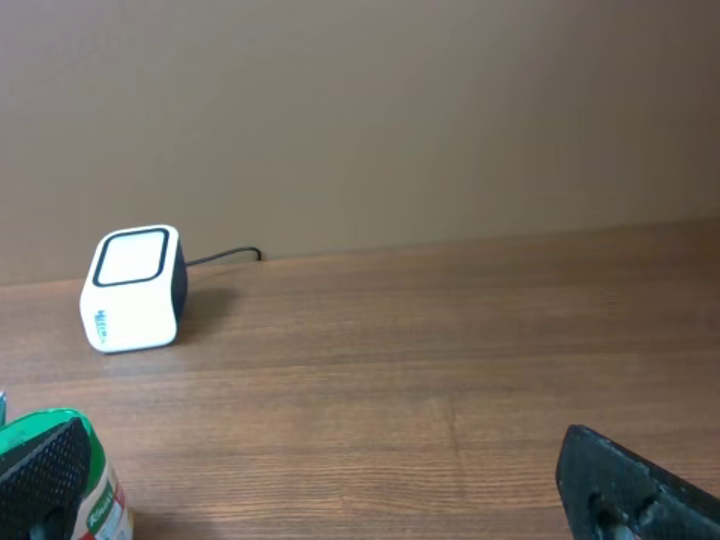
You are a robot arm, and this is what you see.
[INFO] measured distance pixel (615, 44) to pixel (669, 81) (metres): 0.080
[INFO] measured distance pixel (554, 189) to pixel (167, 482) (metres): 0.536
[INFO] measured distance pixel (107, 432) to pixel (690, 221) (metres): 0.709
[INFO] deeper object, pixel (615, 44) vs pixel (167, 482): pixel (615, 44)
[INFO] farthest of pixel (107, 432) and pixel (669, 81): pixel (669, 81)
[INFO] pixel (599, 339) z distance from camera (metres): 0.438
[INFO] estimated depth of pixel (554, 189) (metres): 0.622
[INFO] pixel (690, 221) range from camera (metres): 0.651
